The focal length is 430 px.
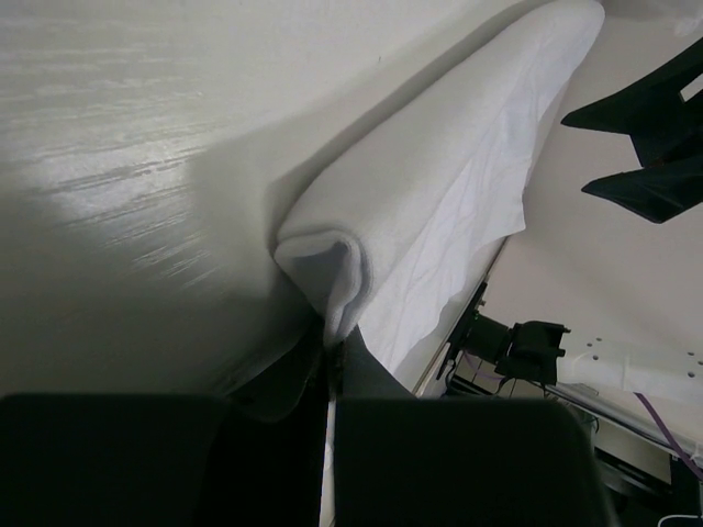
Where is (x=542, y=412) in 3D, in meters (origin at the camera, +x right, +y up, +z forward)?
(0.015, -0.011, 0.033)

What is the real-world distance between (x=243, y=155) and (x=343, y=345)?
0.053m

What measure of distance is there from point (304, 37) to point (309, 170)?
0.030 meters

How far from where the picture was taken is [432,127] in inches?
5.56

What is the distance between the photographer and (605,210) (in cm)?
77.1

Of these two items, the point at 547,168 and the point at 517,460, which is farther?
the point at 547,168

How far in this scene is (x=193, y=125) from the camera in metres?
0.067

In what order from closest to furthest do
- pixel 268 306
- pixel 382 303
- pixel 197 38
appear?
pixel 197 38 → pixel 268 306 → pixel 382 303

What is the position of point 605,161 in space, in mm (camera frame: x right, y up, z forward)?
(437, 182, 735)

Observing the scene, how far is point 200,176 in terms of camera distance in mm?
72

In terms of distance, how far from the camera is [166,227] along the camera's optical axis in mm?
70

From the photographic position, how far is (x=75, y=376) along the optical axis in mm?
68

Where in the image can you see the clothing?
[439,209]

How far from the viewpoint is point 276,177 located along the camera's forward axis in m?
0.093

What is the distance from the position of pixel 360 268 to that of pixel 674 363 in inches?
22.97

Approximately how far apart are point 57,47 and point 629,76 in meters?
0.823

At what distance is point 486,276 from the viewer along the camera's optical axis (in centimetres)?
73.5

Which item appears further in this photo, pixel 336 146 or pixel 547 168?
pixel 547 168
